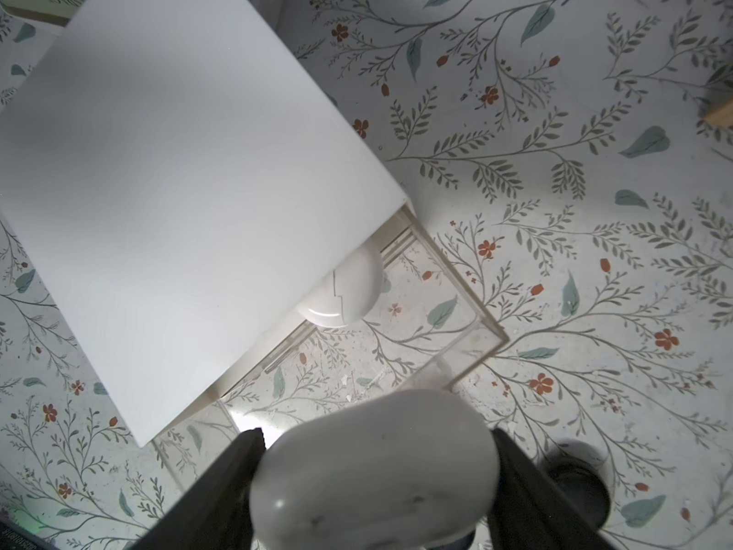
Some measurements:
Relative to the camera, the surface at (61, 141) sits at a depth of 0.147 m.
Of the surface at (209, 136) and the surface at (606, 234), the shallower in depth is the surface at (209, 136).
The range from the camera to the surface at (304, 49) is 0.273 m.
